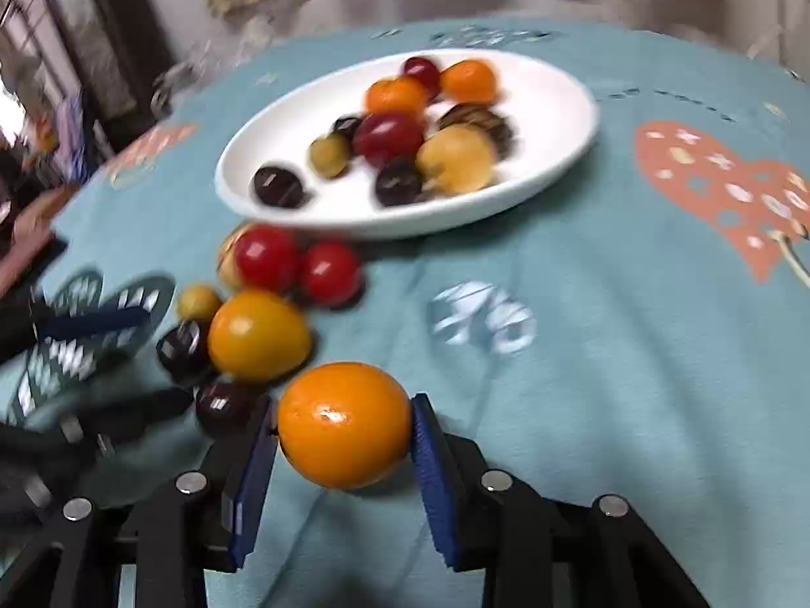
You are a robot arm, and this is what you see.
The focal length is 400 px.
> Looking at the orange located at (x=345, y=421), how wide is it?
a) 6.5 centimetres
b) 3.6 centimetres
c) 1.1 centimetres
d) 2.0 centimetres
b
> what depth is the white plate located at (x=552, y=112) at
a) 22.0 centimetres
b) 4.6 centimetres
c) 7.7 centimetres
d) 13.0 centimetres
a
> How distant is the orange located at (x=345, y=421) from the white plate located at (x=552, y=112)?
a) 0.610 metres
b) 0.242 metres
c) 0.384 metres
b
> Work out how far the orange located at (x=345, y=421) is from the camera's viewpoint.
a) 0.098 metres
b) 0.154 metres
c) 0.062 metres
a
